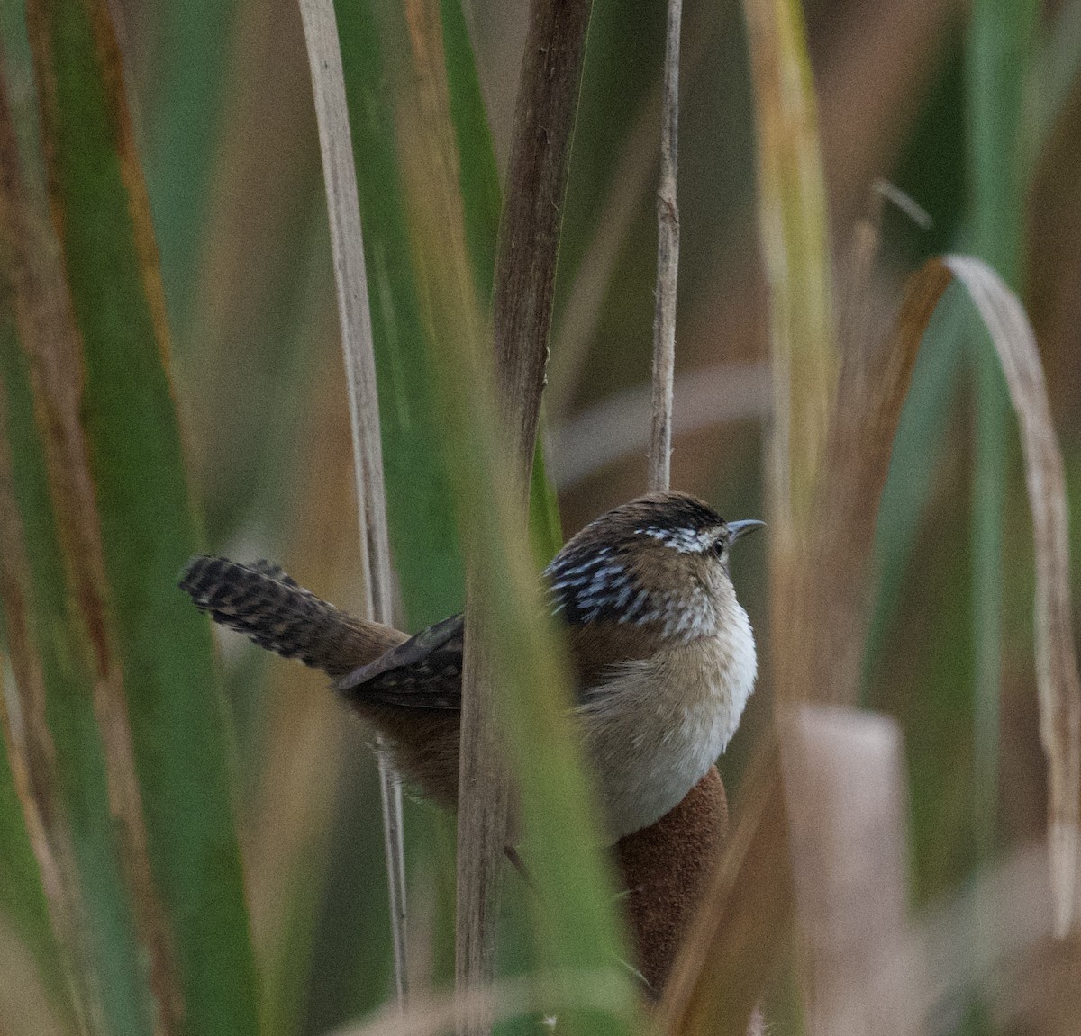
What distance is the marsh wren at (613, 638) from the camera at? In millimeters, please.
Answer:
381 mm
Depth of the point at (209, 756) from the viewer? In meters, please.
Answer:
0.287 m
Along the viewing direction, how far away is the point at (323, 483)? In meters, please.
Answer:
0.391 m
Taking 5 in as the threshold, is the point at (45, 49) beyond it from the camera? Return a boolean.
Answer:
true
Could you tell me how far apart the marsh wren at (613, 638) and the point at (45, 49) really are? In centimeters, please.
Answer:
15.2 cm
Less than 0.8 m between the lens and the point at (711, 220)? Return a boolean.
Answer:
true
